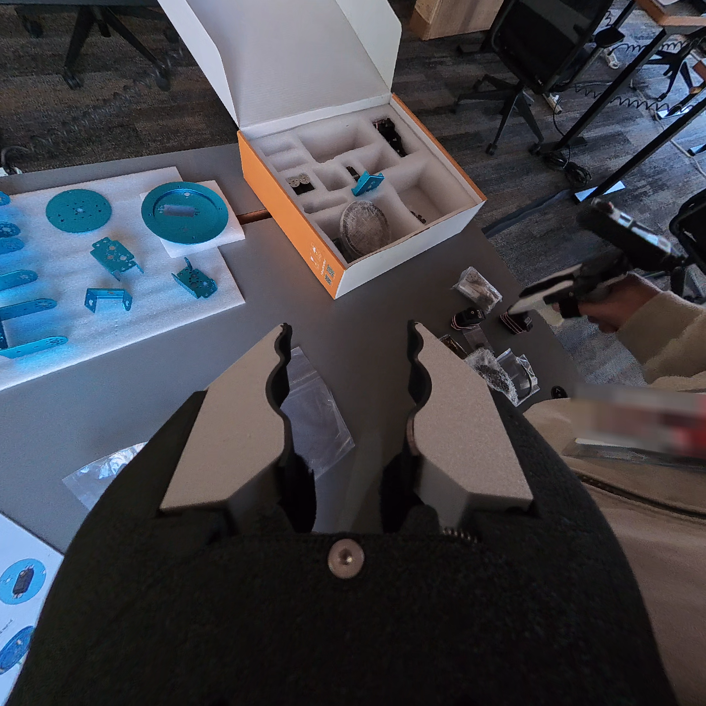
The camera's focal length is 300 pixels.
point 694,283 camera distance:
5.9 ft
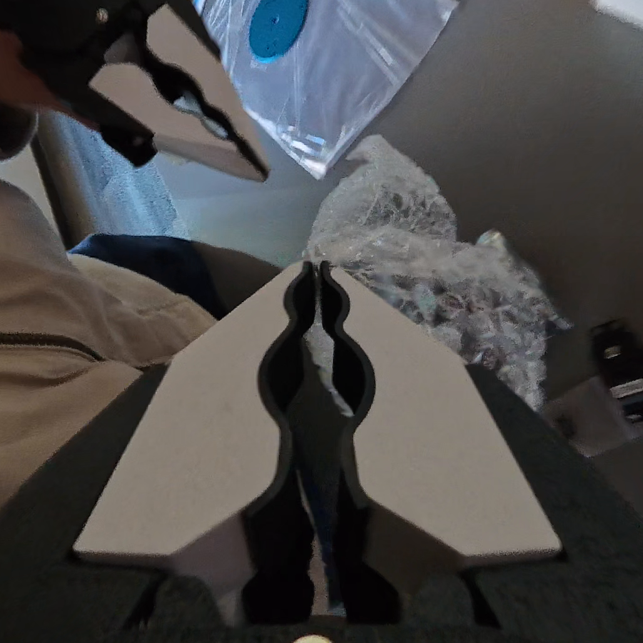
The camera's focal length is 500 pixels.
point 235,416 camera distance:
0.3 ft
